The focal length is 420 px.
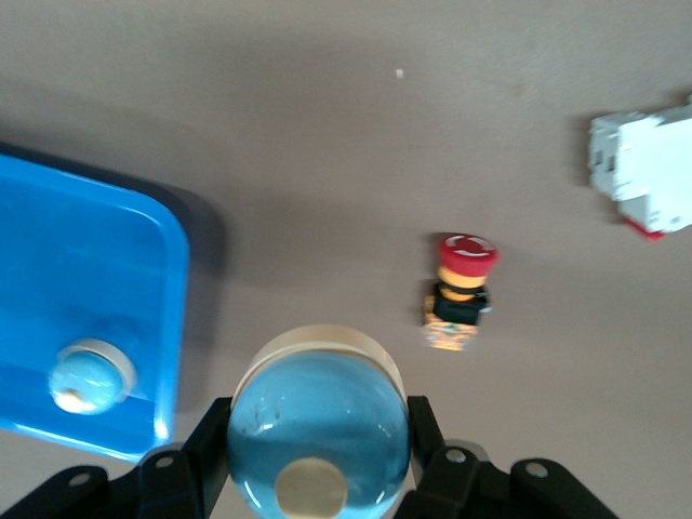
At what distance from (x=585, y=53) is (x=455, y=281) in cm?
15.2

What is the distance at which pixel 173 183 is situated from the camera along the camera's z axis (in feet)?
0.971

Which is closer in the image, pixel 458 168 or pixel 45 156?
pixel 458 168

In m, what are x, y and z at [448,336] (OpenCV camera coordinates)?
(0.070, 0.053, 0.293)

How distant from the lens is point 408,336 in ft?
1.081

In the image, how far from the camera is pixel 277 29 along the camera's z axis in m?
0.249

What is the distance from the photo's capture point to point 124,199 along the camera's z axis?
270 mm

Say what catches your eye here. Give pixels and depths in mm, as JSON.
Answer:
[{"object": "red push button", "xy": [464, 293], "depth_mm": 277}, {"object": "tray", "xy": [97, 270], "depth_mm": 331}]

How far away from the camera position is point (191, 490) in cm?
9.5

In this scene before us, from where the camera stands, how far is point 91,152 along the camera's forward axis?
11.53 inches

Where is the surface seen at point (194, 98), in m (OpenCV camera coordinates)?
(-0.100, -0.106, 0.271)

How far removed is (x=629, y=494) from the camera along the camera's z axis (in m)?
0.374

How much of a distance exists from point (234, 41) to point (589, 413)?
38.4cm

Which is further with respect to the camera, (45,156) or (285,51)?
(45,156)

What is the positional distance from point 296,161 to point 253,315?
0.130m

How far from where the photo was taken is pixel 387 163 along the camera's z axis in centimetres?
27.5

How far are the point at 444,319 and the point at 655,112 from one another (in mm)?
177

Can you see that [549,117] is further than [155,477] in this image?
Yes
